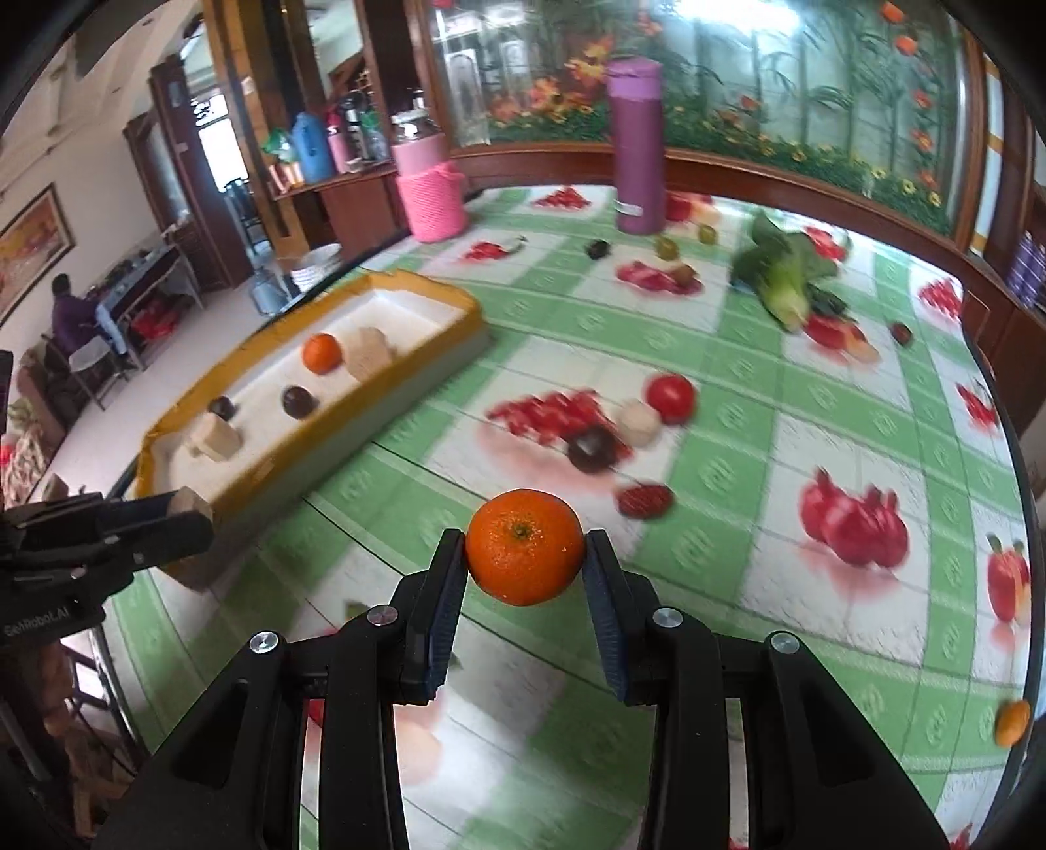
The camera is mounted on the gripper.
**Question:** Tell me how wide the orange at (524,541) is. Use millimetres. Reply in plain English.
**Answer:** The width across the orange at (524,541) works out to 33mm.

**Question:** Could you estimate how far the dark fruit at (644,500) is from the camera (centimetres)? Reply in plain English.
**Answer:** The camera is separated from the dark fruit at (644,500) by 19.0cm.

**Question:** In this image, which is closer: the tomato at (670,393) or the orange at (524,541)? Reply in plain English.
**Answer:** Comparing how far the tomato at (670,393) and the orange at (524,541) are from the camera, the nearer is the orange.

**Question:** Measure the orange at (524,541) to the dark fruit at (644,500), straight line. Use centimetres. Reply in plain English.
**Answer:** Taking depth into account, the orange at (524,541) and the dark fruit at (644,500) are 10.5cm apart.

